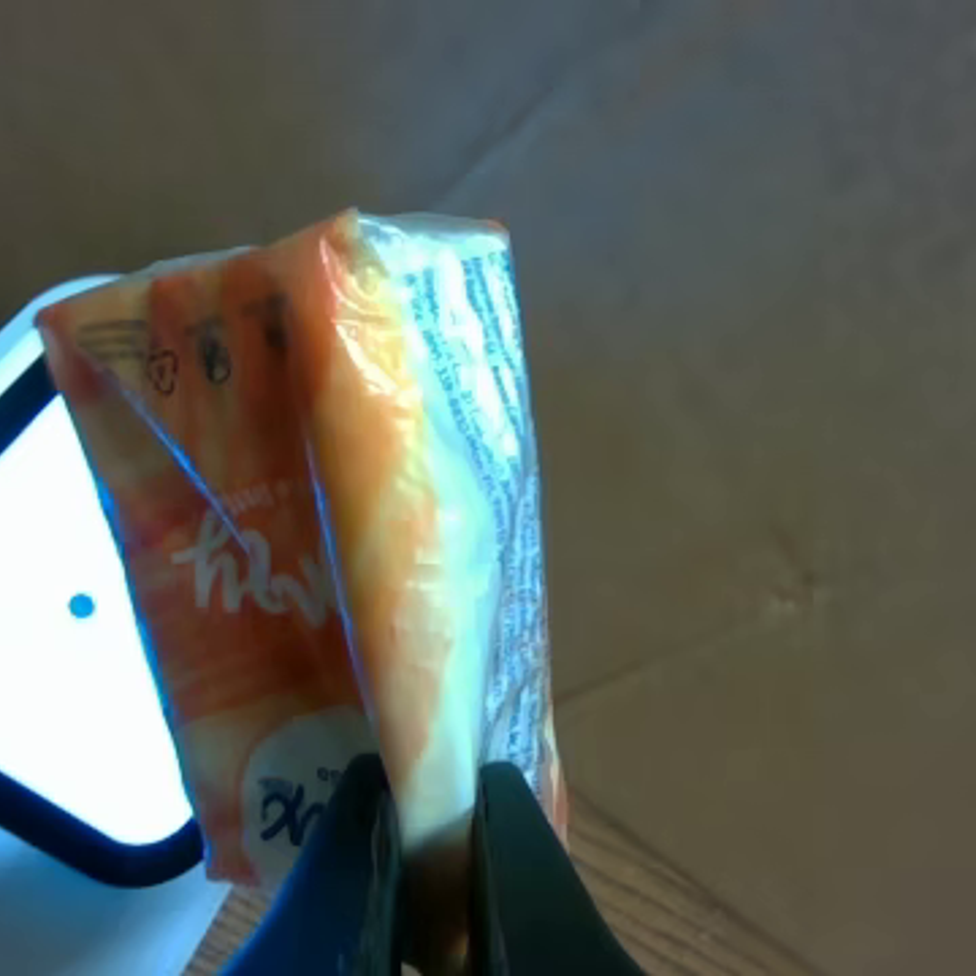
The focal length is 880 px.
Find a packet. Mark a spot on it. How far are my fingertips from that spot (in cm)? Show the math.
Where the fingertips would meet: pixel (456, 807), depth ≈ 9.5 cm
Packet: pixel (386, 410), depth ≈ 7.5 cm
Forward = object depth - fingertip depth = 7.5 - 9.5 = -2.0 cm
Right of the fingertips ≈ -0.6 cm
Down from the fingertips ≈ -4.1 cm
Total distance = √(forward² + right² + down²) = √((-2.0)² + (-0.6)² + (-4.1)²) = 4.6 cm
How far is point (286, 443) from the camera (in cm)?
8.4
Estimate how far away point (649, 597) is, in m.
0.25
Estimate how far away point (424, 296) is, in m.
0.08
